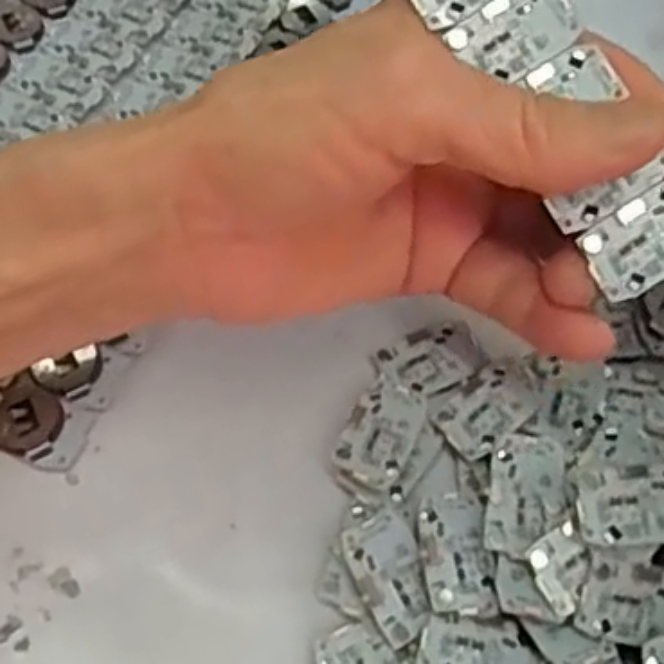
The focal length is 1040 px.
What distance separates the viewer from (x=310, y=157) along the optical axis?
209 mm

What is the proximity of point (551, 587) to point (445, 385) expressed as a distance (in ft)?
0.21

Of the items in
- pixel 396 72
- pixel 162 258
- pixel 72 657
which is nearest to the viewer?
pixel 396 72

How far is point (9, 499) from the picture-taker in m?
0.27

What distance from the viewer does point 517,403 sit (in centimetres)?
27.2

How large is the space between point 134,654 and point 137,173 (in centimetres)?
11.3

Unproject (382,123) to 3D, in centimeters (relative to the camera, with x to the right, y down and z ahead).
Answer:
(1.0, -4.1, 20.3)

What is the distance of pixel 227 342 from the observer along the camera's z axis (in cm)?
29.0

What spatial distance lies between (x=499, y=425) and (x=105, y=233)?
0.11 metres

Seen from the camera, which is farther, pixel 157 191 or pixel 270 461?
pixel 270 461

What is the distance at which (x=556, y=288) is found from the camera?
227mm

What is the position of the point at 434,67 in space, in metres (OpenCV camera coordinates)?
(0.020, -0.053, 0.203)

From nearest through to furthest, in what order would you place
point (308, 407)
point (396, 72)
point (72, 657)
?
point (396, 72) < point (72, 657) < point (308, 407)

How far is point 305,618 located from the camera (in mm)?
253

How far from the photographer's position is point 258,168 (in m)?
0.21

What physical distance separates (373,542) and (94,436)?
77mm

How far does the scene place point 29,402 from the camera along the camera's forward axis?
0.898 feet

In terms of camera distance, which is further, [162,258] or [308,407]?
[308,407]

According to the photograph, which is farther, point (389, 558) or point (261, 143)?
point (389, 558)

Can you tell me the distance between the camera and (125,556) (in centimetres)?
26.1

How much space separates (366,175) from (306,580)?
103 mm

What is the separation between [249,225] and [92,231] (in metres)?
0.03

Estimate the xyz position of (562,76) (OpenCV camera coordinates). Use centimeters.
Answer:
(5.1, -5.7, 22.3)
